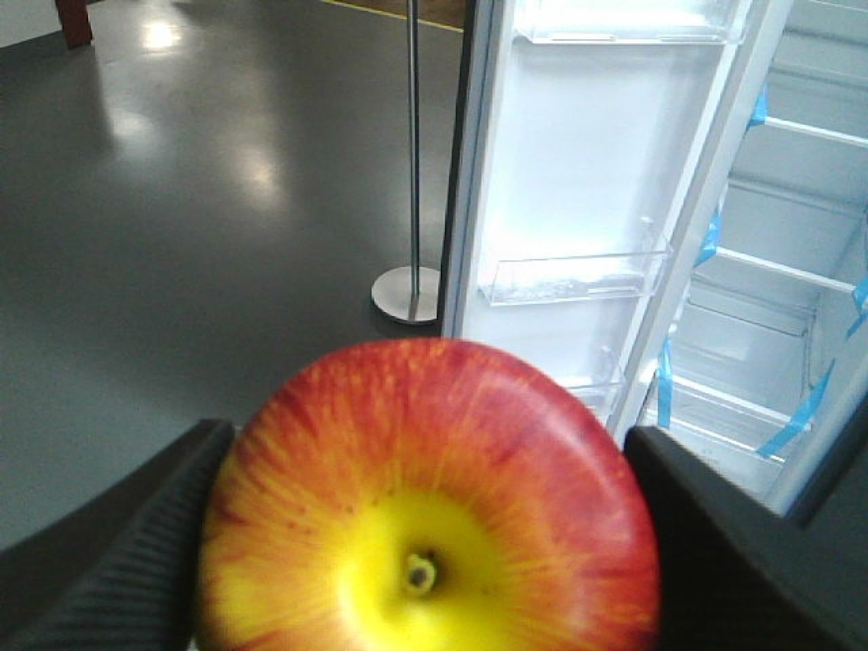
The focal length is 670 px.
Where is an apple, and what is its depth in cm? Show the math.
Pixel: (421, 498)
Edges: (212, 495), (640, 495)
Size in the image = 640 − 212 = 428 px
Actual size ≈ 6.0 cm
Distance = focal length × actual size ÷ size in the image = 670 × 6.0 ÷ 428 = 9.4 cm
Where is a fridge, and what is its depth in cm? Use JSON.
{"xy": [658, 183], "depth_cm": 98.3}
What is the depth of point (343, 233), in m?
2.35
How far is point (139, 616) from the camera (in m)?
0.08
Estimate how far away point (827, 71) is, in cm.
129.1
